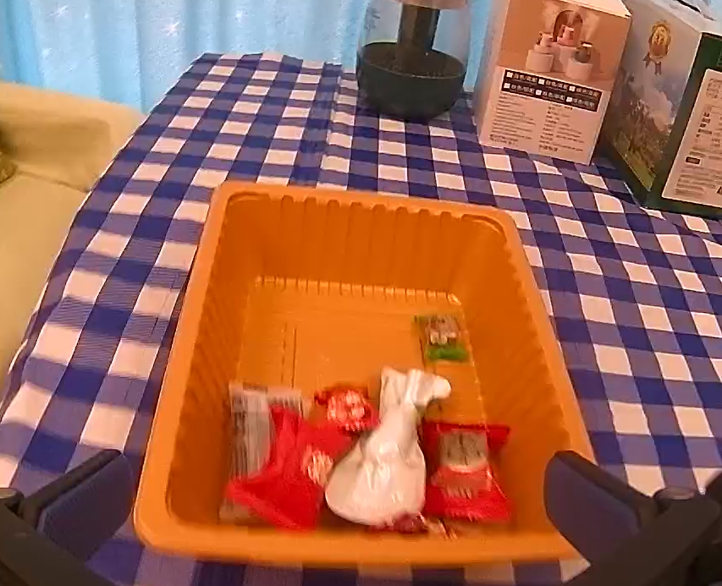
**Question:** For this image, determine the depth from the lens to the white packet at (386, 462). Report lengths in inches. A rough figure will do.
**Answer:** 12 in

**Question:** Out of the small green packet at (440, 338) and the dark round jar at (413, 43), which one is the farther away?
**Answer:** The dark round jar

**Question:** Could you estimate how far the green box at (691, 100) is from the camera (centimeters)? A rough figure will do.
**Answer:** 54 cm

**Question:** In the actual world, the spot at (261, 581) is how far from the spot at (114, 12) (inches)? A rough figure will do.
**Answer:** 44 in

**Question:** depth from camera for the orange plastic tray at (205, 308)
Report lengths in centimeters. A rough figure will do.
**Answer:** 34 cm

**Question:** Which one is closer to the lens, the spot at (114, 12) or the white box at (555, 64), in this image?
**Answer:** The white box at (555, 64)

